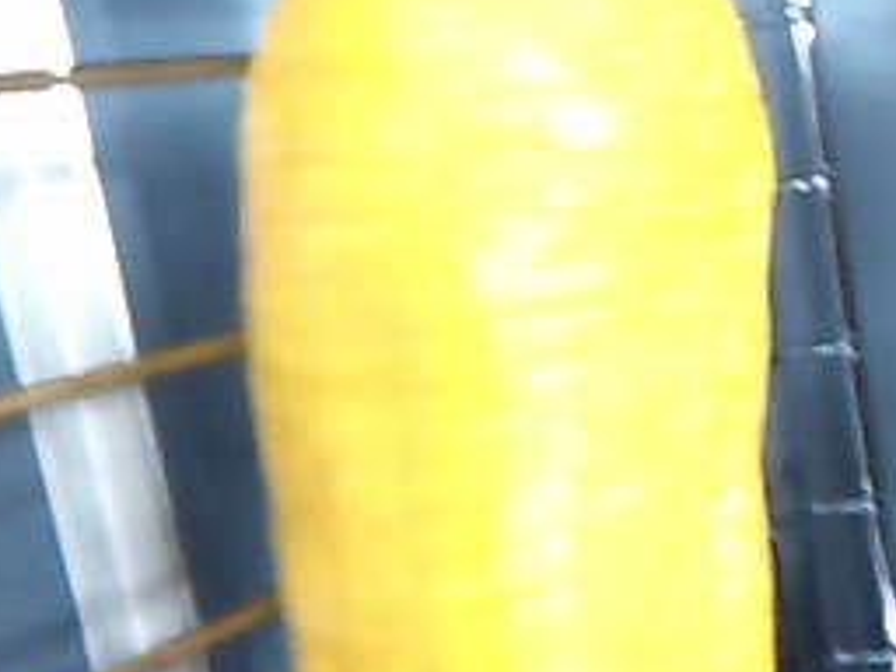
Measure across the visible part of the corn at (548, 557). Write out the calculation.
Physical size ~ 4.3 cm
Endpoints: (277, 560), (771, 555)
Apparent size = sqrt((771 - 277)**2 + (560 - 555)**2) = 494 px
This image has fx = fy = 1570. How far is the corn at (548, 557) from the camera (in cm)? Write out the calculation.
Distance = focal length * physical size / apparent size = 1570 * 4.3 / 494 = 13.7 cm
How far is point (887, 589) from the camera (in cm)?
27.8
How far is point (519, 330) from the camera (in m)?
0.12
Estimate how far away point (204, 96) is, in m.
0.18
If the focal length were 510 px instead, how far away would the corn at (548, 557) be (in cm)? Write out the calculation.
Distance = focal length * physical size / apparent size = 510 * 4.3 / 494 = 4.4 cm
